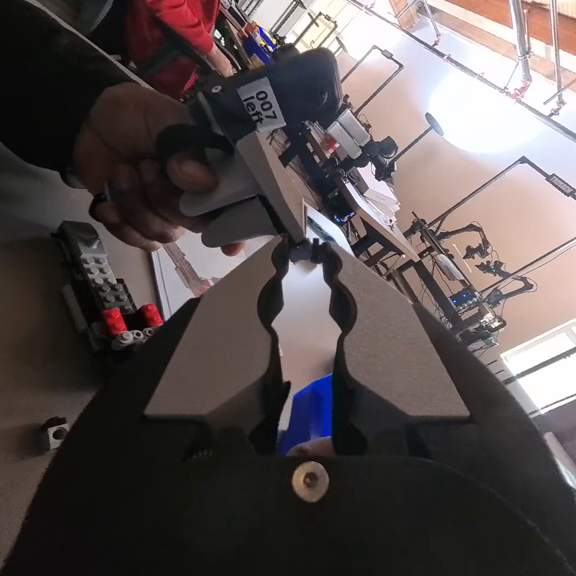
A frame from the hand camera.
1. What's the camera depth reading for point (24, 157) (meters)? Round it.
0.2
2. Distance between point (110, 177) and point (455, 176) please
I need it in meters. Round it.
4.7
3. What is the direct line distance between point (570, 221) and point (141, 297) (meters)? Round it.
4.2
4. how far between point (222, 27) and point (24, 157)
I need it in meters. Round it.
3.3
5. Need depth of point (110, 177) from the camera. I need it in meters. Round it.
0.2
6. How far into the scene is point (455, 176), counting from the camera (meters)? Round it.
4.0
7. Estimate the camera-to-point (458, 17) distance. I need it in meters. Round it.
4.1
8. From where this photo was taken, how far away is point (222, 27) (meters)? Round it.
2.6
